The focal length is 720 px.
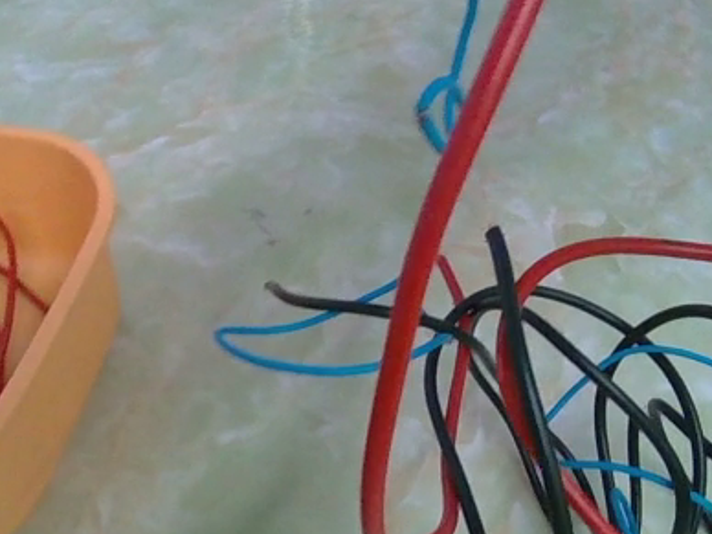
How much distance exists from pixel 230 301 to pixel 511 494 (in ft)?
0.433

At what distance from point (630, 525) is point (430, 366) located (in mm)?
83

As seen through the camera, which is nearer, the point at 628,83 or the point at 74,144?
the point at 74,144

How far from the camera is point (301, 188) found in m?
0.346

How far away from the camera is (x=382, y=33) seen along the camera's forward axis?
44.3cm

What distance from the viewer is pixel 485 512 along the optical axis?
0.781 ft

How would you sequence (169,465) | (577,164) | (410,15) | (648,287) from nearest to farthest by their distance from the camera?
(169,465)
(648,287)
(577,164)
(410,15)

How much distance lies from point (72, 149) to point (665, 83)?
0.317 meters

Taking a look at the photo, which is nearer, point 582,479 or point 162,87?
point 582,479

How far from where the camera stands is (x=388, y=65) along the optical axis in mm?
421

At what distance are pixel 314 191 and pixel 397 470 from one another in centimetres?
14.8

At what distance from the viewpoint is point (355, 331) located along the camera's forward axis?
28.9cm

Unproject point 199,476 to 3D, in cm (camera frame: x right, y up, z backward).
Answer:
(-5.4, -7.2, -24.1)

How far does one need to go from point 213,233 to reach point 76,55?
180 millimetres

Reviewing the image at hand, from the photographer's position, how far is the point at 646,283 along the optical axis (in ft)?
1.025

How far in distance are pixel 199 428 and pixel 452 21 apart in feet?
1.019

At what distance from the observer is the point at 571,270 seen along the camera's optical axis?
1.035ft

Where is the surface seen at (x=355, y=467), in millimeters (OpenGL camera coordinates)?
(-1, -69, -247)

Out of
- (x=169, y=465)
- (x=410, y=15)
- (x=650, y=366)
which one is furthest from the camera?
(x=410, y=15)

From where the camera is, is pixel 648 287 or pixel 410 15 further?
pixel 410 15

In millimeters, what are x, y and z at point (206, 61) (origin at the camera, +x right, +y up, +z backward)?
(-87, 119, -420)

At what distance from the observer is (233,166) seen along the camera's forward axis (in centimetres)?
35.7

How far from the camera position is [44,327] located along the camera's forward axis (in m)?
0.199
